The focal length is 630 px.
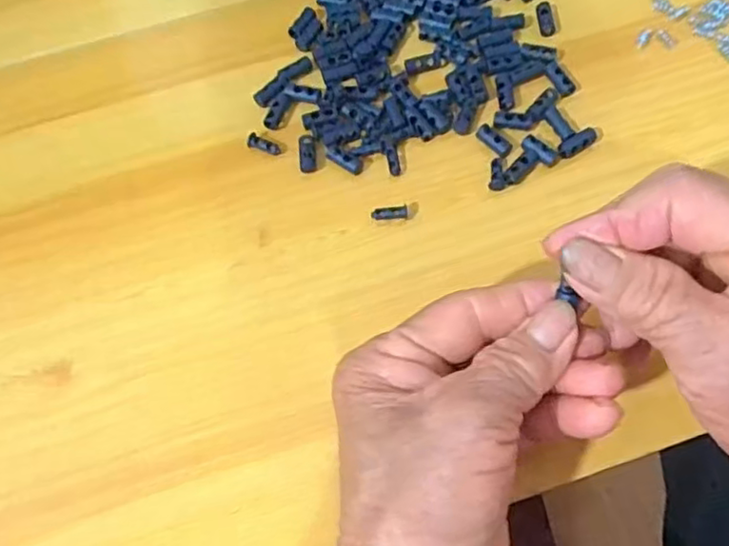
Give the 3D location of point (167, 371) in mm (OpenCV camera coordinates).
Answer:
(-84, 42, 270)

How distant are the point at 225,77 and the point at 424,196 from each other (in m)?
0.127

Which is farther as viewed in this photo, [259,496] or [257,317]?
[257,317]

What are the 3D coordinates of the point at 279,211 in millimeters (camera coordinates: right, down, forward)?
(-40, -29, 299)

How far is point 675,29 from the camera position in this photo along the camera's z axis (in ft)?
1.080

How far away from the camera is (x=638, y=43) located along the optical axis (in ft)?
1.069

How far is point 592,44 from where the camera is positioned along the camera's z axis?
0.327 m

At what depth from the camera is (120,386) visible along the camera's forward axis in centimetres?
26.9

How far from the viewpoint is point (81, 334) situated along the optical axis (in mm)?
280

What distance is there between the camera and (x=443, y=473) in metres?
0.177

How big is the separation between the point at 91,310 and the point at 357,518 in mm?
166

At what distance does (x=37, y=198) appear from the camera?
12.20 inches

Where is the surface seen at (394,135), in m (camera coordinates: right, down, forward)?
(0.014, -0.066, 0.306)

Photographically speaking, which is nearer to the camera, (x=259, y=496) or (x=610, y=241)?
(x=610, y=241)

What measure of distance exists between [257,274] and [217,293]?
0.020m

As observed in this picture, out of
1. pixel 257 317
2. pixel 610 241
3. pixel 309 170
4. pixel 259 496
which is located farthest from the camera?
pixel 309 170

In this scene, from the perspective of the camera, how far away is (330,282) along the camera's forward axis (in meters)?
0.282

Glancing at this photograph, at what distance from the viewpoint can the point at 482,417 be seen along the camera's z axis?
0.591ft

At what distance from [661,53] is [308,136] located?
18.5cm

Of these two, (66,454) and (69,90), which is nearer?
(66,454)

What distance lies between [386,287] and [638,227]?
0.114 meters

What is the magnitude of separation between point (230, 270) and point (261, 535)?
113 millimetres

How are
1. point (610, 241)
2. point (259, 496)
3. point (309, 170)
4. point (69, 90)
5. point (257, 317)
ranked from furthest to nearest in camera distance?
point (69, 90) → point (309, 170) → point (257, 317) → point (259, 496) → point (610, 241)
